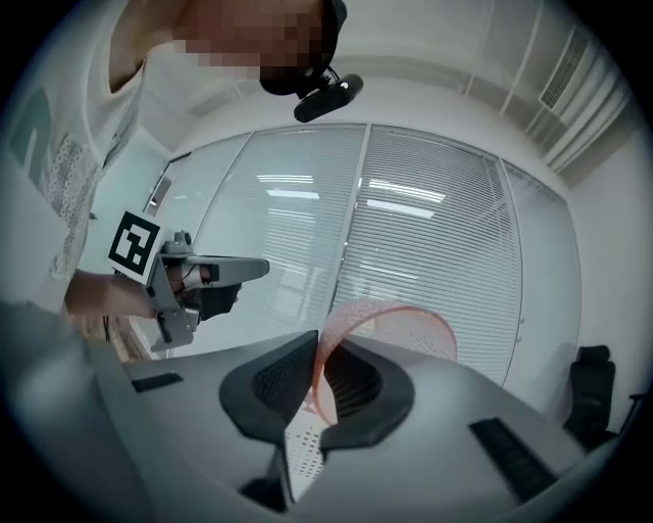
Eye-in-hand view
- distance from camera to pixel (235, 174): 1077 mm.
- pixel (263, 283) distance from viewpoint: 801 mm.
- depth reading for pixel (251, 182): 1009 mm.
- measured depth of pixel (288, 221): 860 mm.
